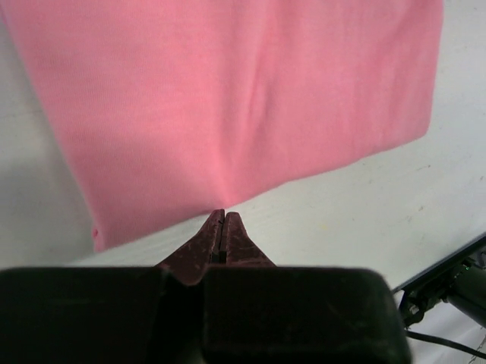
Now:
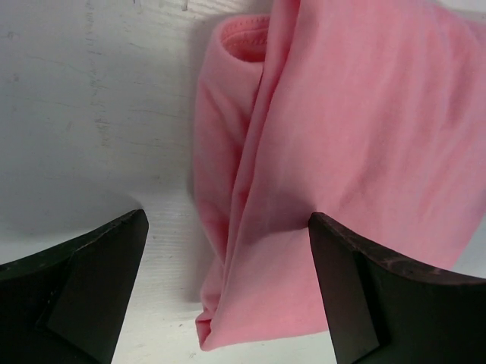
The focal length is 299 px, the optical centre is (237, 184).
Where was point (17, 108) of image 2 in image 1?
out of view
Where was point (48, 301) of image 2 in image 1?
on the gripper
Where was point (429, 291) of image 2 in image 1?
on the gripper
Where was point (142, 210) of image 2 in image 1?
moved
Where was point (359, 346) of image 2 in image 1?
on the gripper
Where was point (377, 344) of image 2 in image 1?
on the gripper
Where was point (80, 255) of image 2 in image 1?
on the gripper
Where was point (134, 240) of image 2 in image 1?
on the gripper
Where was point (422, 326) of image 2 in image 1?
on the gripper
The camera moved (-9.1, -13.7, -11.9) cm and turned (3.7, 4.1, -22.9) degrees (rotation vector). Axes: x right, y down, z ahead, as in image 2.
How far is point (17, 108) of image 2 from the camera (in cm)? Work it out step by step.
In image 1: out of view, so can't triangulate
Depth by eye ≈ 10.8 cm
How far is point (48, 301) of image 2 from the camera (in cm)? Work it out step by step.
In image 1: it moves with the camera, so can't triangulate
Depth by eye ≈ 7.5 cm
